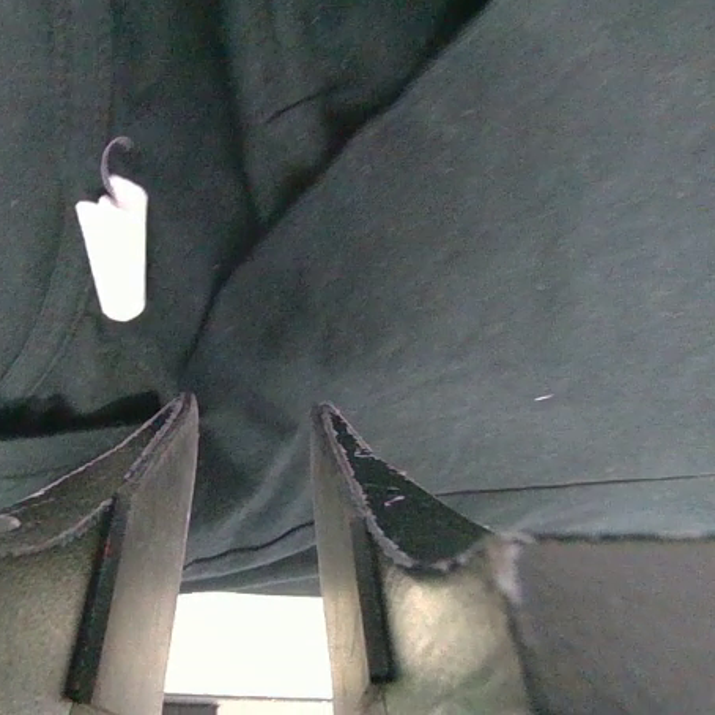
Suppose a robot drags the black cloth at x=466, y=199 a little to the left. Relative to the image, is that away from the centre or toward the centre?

Toward the centre.

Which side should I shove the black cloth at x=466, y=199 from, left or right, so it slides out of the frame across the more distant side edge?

Right.

